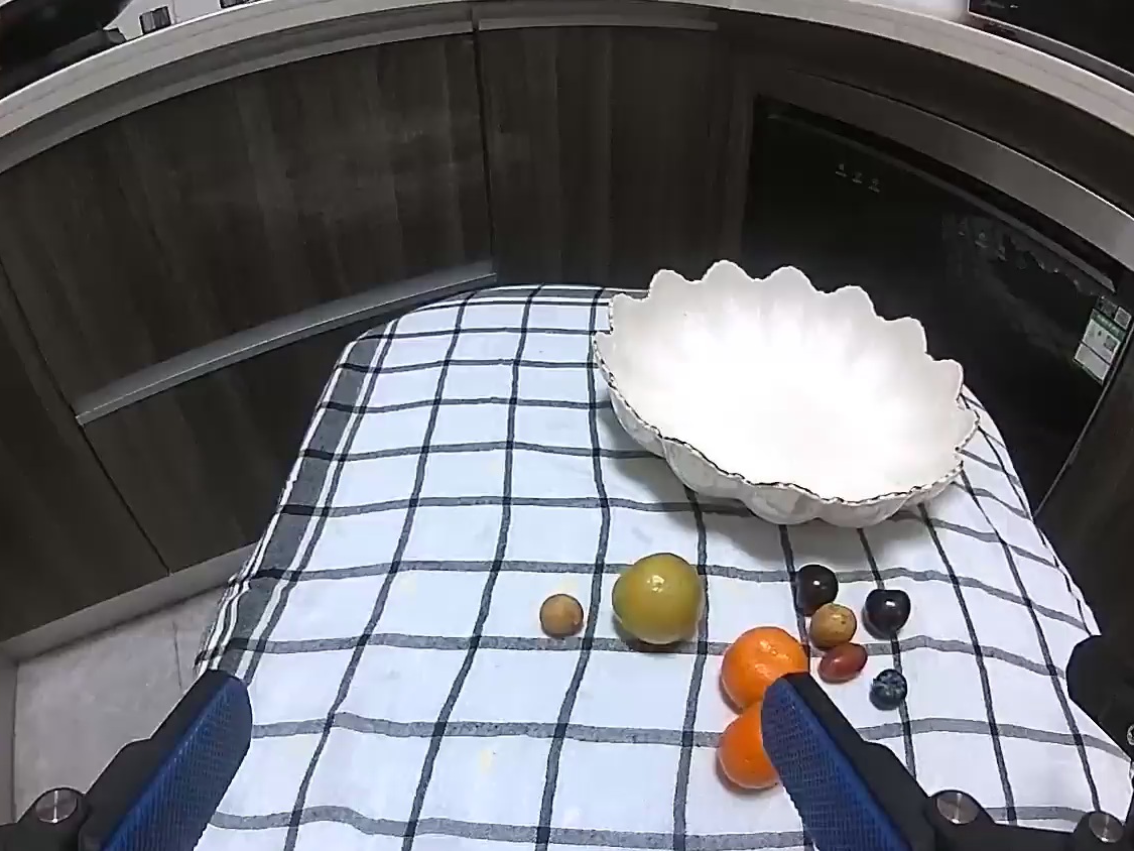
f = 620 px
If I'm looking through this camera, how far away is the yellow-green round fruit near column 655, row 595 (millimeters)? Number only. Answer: 302
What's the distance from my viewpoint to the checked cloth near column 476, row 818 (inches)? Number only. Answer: 10.3
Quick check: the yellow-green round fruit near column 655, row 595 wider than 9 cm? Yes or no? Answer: No.
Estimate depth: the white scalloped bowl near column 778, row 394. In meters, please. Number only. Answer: 0.464
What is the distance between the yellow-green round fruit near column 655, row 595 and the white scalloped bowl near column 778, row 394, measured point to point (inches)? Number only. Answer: 10.1
